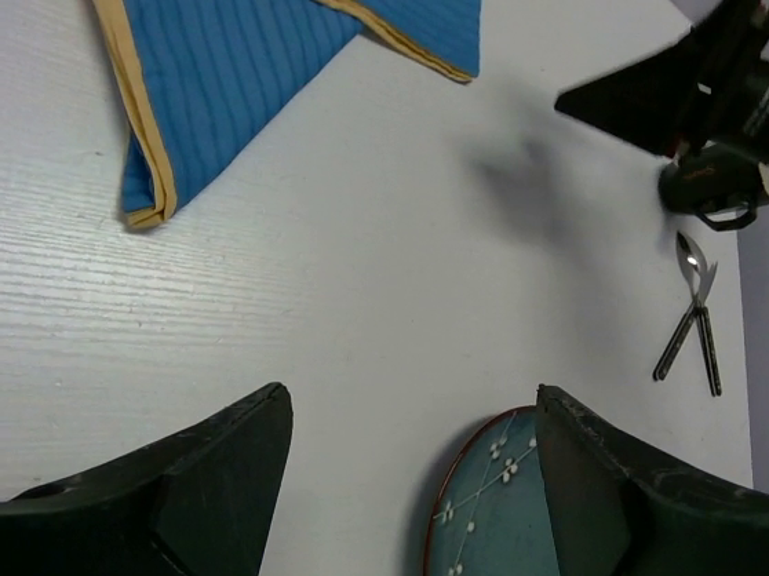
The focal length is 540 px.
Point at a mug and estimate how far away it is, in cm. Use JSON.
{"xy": [714, 182], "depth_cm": 58.2}
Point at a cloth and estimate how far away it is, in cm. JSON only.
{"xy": [207, 69], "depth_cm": 29.7}
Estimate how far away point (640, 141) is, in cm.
35.3
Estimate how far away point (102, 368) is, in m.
0.257
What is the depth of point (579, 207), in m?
0.522
